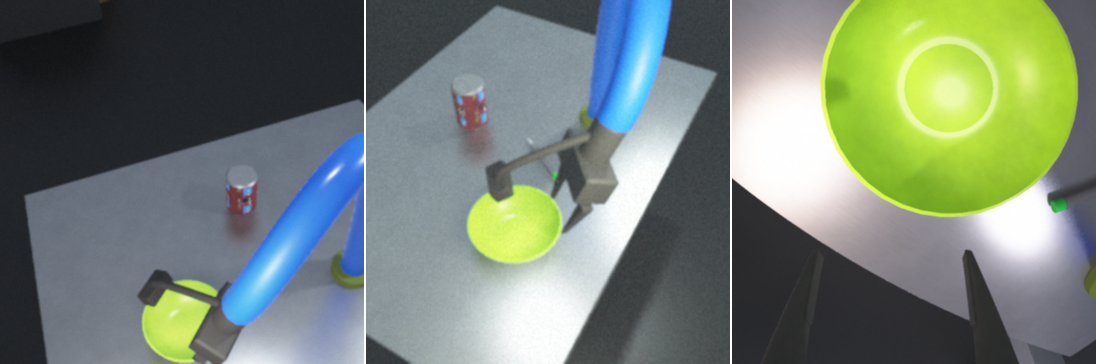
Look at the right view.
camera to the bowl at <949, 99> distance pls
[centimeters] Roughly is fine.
I'd estimate 19 cm.
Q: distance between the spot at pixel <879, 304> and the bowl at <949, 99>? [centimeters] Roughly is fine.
Approximately 126 cm.
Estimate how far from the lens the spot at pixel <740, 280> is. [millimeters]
Roughly 1120 mm.
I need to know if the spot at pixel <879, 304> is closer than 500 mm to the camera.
No
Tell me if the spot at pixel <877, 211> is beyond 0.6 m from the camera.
No
